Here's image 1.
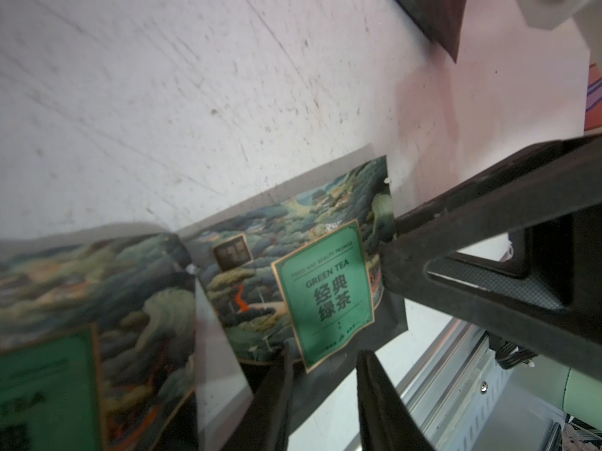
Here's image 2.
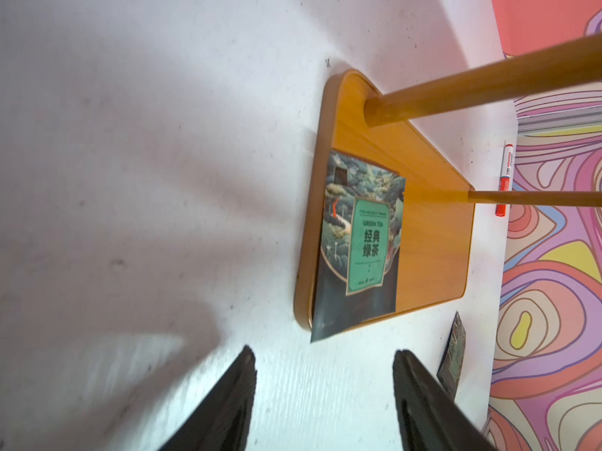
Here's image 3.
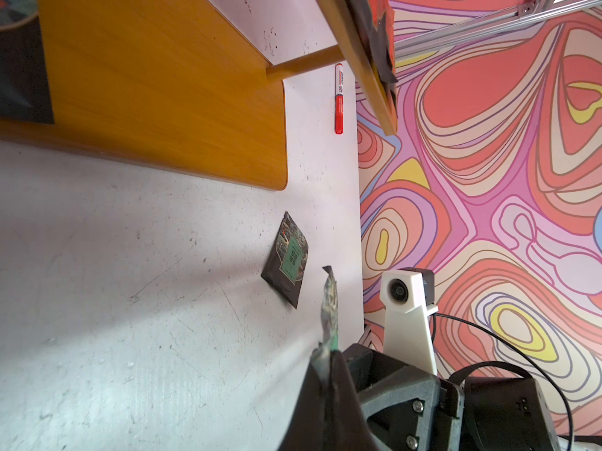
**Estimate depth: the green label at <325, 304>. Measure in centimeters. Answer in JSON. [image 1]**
{"answer_cm": 10.1}

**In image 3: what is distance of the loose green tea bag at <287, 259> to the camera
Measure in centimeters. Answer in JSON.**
{"answer_cm": 31.2}

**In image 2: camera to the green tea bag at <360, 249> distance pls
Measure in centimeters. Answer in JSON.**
{"answer_cm": 14.1}

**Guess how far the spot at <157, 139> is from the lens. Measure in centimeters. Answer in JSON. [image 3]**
{"answer_cm": 17.1}

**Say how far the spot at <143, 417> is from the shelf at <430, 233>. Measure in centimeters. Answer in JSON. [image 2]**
{"answer_cm": 22.2}

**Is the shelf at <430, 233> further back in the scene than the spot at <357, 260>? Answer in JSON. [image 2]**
{"answer": true}

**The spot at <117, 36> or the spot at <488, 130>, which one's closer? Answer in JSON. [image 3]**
{"answer": "spot at <117, 36>"}

